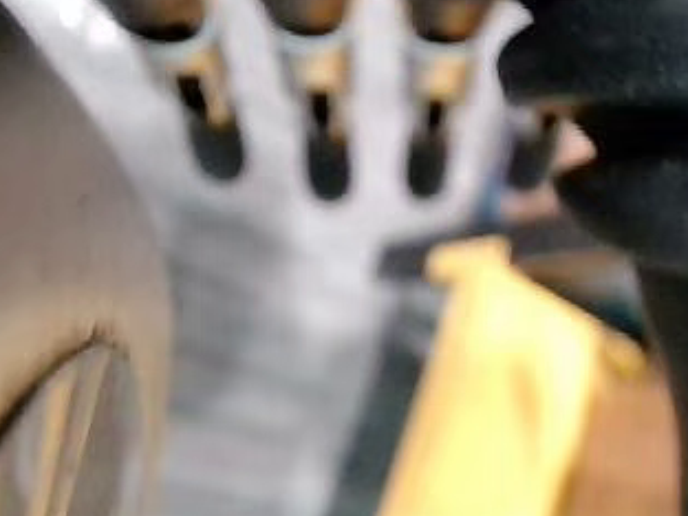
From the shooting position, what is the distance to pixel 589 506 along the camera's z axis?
0.554 m

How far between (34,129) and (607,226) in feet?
0.267

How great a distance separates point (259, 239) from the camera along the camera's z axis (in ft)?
2.170

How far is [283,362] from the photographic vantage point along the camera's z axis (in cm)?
66.0

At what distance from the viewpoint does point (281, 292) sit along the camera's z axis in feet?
2.187

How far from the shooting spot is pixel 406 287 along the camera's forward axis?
0.743 meters

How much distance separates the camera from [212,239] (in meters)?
0.637

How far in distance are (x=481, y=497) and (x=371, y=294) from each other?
261 millimetres

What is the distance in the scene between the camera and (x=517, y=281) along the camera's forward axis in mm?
567

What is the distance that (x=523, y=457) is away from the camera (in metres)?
0.553

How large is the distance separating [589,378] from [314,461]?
280mm

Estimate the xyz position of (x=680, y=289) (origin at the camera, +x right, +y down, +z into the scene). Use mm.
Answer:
(39, 4, 78)

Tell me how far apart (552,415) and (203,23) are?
502 millimetres

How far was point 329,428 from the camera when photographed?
2.223ft

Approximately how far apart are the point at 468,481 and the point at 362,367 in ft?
0.683

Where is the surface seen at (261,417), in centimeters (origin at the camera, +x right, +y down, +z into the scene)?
(-8.1, 15.8, 64.1)

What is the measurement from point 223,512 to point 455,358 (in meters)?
0.265

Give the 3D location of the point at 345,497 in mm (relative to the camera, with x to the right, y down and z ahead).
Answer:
(2, 252, 677)
